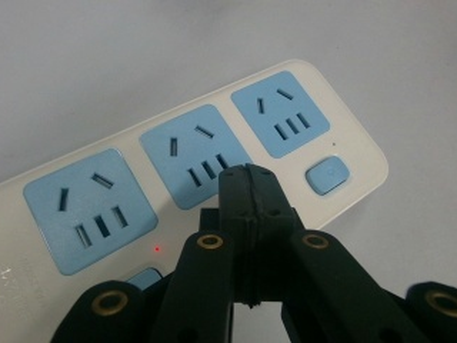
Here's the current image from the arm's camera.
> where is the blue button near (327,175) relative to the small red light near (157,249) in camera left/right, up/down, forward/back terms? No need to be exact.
Right by 0.07 metres, up by 0.02 metres and forward by 0.02 metres
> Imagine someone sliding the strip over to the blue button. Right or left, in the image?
Right
